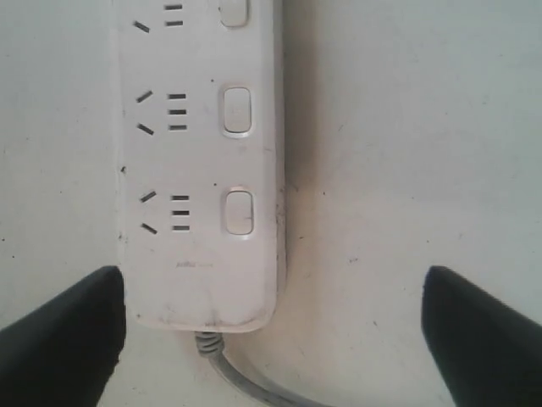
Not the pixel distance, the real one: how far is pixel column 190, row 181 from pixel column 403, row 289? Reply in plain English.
Pixel column 190, row 181 and pixel column 403, row 289 are 10.4 centimetres apart.
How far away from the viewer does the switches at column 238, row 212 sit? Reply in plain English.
From the lens, the switches at column 238, row 212 is about 16.4 centimetres away.
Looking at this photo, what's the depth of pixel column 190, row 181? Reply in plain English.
Pixel column 190, row 181 appears at a camera distance of 16.6 centimetres.
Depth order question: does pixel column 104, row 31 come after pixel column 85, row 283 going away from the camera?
Yes
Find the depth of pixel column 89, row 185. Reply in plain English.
From the viewpoint of this photo, pixel column 89, row 185 is 21.4 centimetres away.
